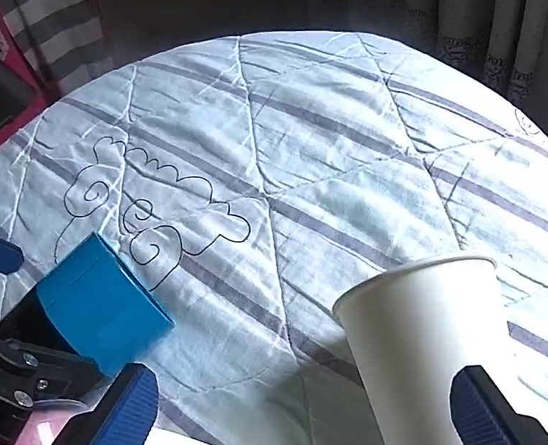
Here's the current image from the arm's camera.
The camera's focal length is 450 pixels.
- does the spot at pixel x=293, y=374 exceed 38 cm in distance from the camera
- No
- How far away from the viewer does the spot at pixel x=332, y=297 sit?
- Approximately 20.9 cm
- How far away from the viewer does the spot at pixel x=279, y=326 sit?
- Approximately 20.7 cm
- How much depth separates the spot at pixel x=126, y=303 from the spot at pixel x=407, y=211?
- Approximately 4.8 cm
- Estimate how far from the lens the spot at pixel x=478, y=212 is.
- Approximately 21.9 cm
